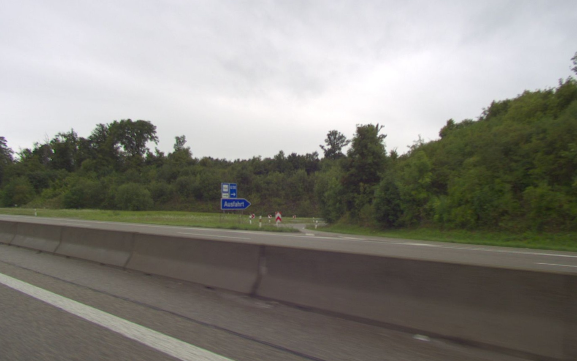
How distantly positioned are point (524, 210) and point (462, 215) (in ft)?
12.2

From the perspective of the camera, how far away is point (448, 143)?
134ft

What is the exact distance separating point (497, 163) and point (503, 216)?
407 cm

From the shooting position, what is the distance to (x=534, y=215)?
25.5 meters

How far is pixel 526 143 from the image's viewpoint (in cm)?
2911

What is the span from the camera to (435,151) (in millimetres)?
36845

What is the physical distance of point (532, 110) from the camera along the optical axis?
36.9 metres

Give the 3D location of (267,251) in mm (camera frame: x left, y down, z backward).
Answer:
(694, 2343, -14273)

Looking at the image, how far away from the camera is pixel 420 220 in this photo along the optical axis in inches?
1351

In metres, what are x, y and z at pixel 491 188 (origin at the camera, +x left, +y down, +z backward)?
(-13.81, 0.52, -29.01)

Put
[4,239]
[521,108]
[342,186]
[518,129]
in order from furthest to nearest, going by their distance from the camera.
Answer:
[342,186]
[521,108]
[518,129]
[4,239]

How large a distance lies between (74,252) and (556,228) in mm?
25492

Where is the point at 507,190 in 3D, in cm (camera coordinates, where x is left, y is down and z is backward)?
(-1374, 64, -2677)

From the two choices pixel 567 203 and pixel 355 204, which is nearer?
pixel 567 203

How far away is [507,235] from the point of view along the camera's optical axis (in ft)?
87.0

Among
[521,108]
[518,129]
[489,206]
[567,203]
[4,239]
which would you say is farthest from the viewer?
[521,108]

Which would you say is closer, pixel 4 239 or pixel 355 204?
pixel 4 239

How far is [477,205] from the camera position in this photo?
28.6 meters

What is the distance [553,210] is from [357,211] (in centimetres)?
2084

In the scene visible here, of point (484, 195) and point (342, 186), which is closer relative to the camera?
point (484, 195)

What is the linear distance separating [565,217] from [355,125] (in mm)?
24437

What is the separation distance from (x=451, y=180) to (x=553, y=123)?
804 centimetres

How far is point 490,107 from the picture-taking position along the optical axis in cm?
4520
